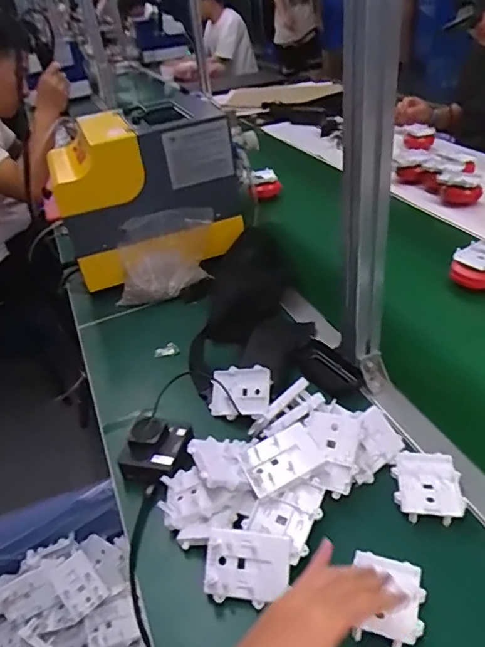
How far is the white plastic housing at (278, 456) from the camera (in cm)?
55.1
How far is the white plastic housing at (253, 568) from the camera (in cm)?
49.0
